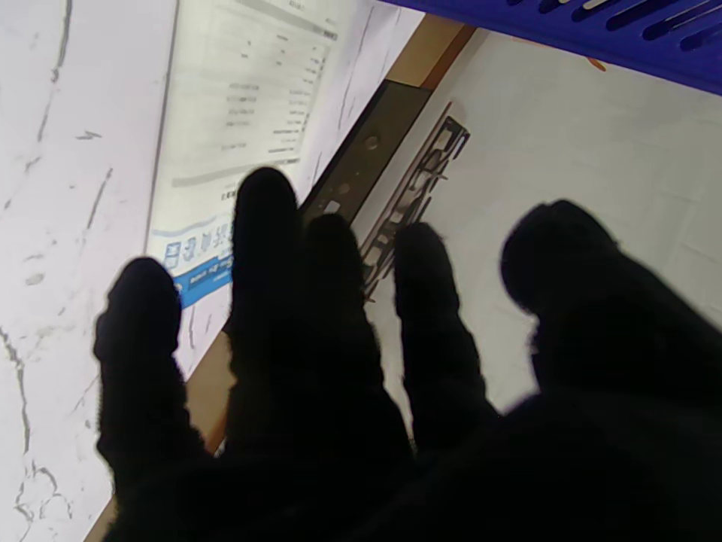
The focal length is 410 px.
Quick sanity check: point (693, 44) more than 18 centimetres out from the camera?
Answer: Yes.
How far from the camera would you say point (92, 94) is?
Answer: 19.5 centimetres.
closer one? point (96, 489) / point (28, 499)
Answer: Point (28, 499).
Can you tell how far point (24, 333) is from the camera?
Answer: 21.6 centimetres.
